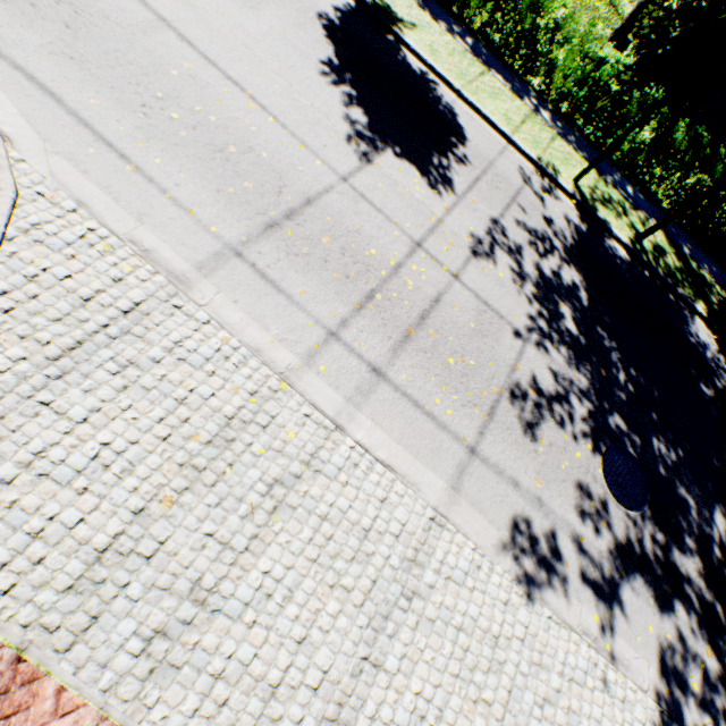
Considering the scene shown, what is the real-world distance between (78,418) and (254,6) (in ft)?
29.2

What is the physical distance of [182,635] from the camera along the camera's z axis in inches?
135

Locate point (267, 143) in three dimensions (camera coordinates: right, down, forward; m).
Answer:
(-1.64, -3.76, 6.21)

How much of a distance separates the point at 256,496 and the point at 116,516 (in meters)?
1.33

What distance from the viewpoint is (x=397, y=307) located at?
5.94 meters

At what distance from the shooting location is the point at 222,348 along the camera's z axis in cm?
458

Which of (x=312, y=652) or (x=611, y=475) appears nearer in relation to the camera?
(x=312, y=652)

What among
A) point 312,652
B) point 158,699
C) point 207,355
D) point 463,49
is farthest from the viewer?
point 463,49

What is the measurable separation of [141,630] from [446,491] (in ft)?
12.0

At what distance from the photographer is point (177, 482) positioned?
3.83 m

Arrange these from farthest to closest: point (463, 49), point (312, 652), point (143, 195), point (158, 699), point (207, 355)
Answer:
point (463, 49) > point (143, 195) > point (207, 355) > point (312, 652) > point (158, 699)

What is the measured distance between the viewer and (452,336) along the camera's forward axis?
6164 millimetres

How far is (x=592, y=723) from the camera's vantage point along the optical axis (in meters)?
4.57

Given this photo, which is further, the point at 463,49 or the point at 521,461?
the point at 463,49

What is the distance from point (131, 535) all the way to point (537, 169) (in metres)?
11.4

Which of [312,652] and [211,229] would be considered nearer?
[312,652]

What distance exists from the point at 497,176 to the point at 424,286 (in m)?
4.43

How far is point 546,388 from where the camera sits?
6.55 meters

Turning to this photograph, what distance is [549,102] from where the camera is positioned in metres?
11.0

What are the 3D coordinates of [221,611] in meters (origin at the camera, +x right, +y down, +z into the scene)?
(-1.40, 2.46, 3.59)

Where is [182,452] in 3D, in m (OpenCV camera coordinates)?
(-1.97, 0.97, 3.95)

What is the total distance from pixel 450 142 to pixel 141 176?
6665mm

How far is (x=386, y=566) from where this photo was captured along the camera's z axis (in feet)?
14.1
